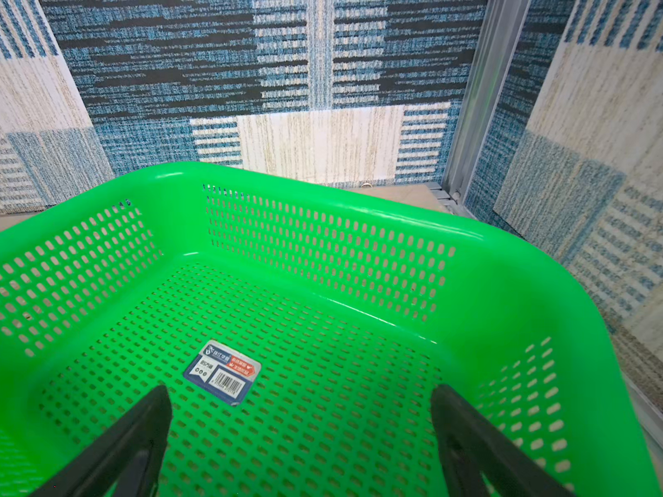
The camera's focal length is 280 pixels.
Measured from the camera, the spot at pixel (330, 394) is 22 centimeters away.
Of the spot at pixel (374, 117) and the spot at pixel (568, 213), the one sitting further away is the spot at pixel (374, 117).
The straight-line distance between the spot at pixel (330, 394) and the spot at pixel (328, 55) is 39 centimeters.
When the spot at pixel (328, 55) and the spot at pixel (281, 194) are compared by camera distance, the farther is the spot at pixel (328, 55).
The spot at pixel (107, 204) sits 25 centimeters from the camera.
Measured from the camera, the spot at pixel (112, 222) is 26 centimeters away.
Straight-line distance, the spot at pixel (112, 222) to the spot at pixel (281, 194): 17 centimeters.
